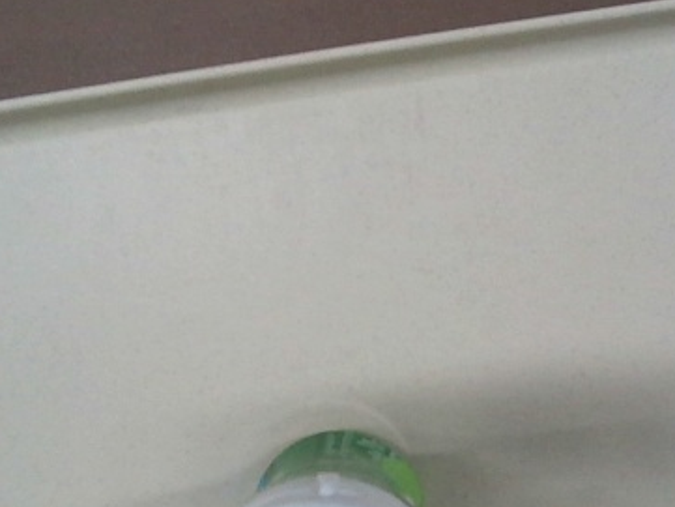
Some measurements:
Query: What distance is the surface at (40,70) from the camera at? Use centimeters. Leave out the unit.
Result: 23.8
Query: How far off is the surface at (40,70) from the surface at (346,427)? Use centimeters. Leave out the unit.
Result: 14.9
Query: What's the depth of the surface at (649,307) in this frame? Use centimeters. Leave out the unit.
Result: 22.2
